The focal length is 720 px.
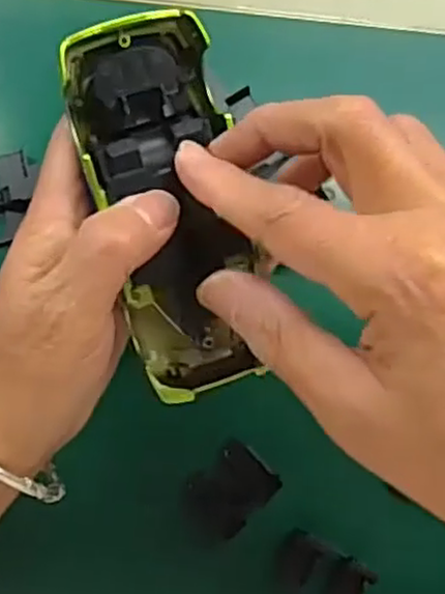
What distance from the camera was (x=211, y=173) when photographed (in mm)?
226

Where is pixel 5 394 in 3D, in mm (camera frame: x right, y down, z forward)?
(-69, 31, 232)

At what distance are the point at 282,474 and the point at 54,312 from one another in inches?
6.23

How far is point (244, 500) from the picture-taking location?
33.7 cm

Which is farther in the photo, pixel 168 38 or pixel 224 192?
pixel 168 38

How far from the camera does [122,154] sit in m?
0.241

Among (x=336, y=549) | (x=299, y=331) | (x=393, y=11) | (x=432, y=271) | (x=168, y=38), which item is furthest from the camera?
(x=393, y=11)

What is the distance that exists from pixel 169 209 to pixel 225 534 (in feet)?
0.539

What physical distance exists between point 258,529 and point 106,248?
173mm

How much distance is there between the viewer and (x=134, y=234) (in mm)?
226

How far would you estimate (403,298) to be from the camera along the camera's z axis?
0.624 ft

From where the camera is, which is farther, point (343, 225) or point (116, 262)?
point (116, 262)

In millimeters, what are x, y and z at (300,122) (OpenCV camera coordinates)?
(23, -52, 214)

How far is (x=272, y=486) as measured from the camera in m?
0.339

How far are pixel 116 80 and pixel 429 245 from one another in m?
0.117

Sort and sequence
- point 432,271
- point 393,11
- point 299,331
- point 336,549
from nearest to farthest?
point 432,271
point 299,331
point 336,549
point 393,11

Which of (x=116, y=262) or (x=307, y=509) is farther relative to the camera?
(x=307, y=509)

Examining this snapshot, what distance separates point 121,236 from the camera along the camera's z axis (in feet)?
0.728

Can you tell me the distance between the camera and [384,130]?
20.5 cm

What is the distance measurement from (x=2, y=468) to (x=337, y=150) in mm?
151

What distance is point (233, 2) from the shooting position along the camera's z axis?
0.368 meters

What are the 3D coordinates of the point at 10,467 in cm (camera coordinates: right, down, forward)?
(-7.1, 5.7, 24.7)

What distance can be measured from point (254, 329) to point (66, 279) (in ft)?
0.197
